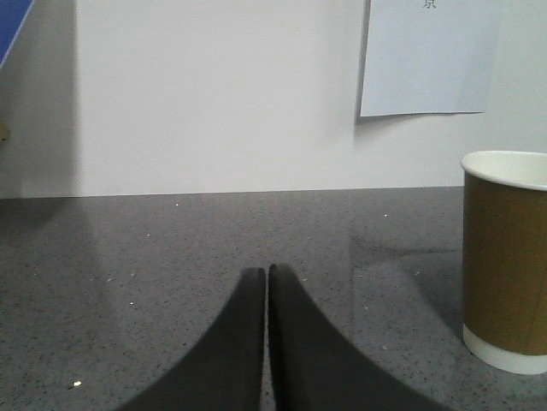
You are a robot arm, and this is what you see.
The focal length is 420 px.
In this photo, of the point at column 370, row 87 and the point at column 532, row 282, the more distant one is the point at column 370, row 87.
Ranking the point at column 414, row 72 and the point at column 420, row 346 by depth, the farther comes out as the point at column 414, row 72.
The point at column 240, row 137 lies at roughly 0.64 m from the camera.
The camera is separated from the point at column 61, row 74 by 0.60 m.
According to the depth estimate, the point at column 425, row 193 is 0.62 m from the camera.
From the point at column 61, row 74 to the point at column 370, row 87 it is 0.44 m.
